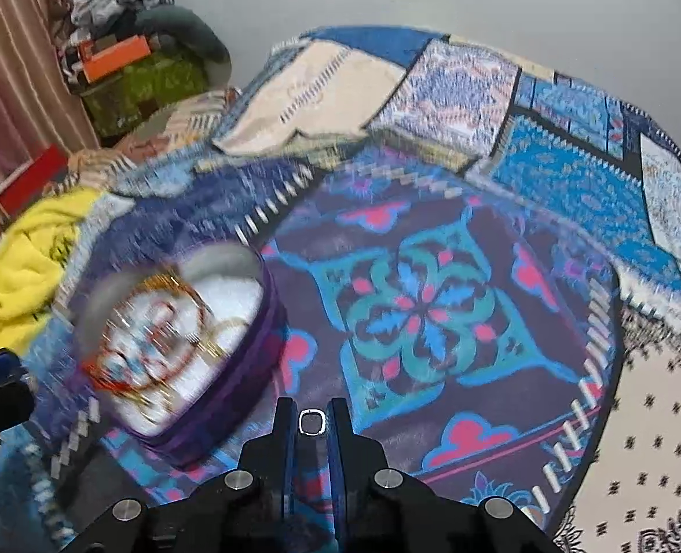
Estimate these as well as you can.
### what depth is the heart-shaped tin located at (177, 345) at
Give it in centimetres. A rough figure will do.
In this image, the depth of the heart-shaped tin located at (177, 345) is roughly 14 cm.

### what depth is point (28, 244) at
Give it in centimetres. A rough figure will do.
In this image, the depth of point (28, 244) is roughly 34 cm.

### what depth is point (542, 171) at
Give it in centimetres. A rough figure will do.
In this image, the depth of point (542, 171) is roughly 37 cm.

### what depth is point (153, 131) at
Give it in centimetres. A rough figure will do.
In this image, the depth of point (153, 131) is roughly 88 cm.

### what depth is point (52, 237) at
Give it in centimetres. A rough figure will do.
In this image, the depth of point (52, 237) is roughly 35 cm.

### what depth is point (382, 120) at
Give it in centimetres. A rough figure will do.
In this image, the depth of point (382, 120) is roughly 45 cm.

